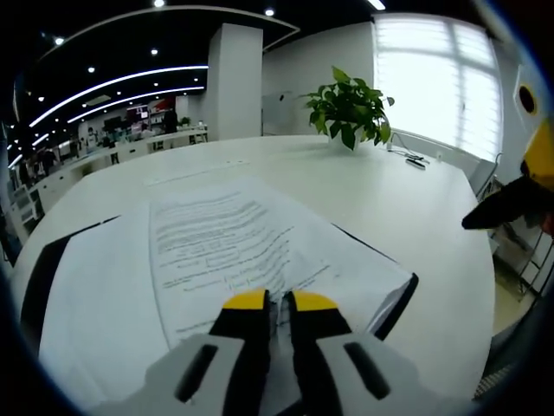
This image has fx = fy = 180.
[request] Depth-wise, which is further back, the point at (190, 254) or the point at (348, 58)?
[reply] Of the point at (190, 254) and the point at (348, 58), the camera is farther from the point at (348, 58).
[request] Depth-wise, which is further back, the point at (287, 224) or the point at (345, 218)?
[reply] Of the point at (287, 224) and the point at (345, 218), the camera is farther from the point at (345, 218).
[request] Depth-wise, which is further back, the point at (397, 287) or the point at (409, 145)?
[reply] Of the point at (397, 287) and the point at (409, 145), the camera is farther from the point at (409, 145).
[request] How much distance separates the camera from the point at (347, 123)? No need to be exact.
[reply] The point at (347, 123) has a depth from the camera of 59 cm.
